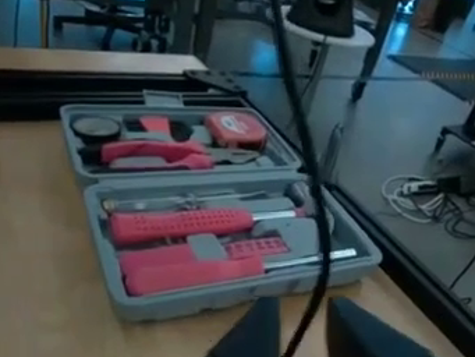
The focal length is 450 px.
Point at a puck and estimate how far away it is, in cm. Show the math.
Position in the image: (96, 130)
Opposite edges: (73, 130), (120, 130)
Apparent size = 120 - 73 = 47 px
Real size ~ 4.0 cm
Depth = focal length * real size / apparent size = 450 * 4.0 / 47 = 38.3 cm
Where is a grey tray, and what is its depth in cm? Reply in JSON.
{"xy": [279, 159], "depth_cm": 43.8}
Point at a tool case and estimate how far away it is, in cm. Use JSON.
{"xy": [205, 230], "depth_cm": 33.2}
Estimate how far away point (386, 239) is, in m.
0.38
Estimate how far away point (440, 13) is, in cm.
409.7
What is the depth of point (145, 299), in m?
0.26
